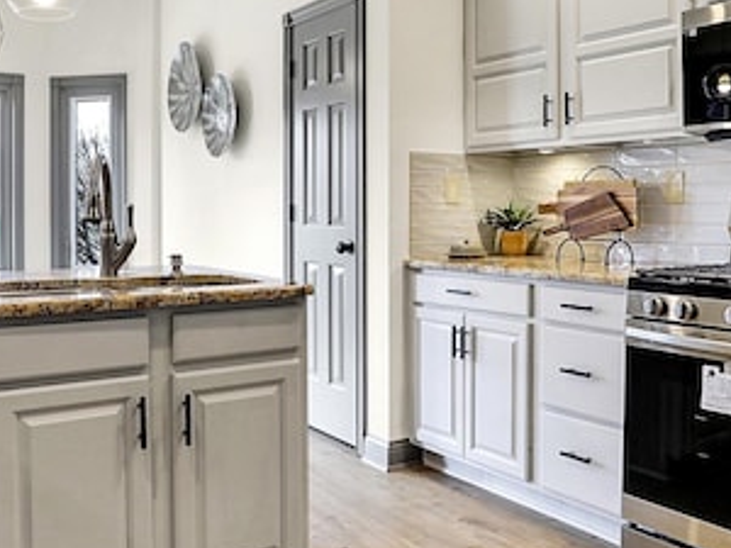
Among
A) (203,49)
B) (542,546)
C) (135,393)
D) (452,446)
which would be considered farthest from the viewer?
(203,49)

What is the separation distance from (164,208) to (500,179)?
10.5ft

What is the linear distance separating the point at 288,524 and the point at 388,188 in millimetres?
1645

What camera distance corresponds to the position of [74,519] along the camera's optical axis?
2158 mm

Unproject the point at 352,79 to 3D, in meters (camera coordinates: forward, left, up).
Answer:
(3.93, 0.06, 0.89)

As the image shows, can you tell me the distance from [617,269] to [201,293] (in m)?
1.75

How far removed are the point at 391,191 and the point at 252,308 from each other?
1478 millimetres

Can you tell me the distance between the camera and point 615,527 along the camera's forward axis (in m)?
2.96

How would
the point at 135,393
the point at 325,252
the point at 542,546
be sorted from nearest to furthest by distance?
the point at 135,393
the point at 542,546
the point at 325,252

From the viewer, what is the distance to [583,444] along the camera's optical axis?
118 inches

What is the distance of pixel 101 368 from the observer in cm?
216

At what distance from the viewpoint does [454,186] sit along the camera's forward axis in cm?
388

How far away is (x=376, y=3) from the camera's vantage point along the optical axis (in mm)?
3741

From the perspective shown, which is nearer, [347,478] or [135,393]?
[135,393]

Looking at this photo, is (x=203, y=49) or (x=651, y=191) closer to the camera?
(x=651, y=191)

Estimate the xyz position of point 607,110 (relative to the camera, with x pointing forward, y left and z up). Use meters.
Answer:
(3.23, -0.91, 0.62)

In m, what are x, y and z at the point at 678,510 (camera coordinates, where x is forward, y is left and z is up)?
(2.58, -0.91, -0.68)

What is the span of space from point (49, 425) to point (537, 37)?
2398mm

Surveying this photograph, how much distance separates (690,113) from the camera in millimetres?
2874

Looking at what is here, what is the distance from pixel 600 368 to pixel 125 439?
5.07 ft

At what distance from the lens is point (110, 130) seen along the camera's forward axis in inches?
258

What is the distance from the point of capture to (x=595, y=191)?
346cm

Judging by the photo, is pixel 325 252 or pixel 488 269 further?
pixel 325 252
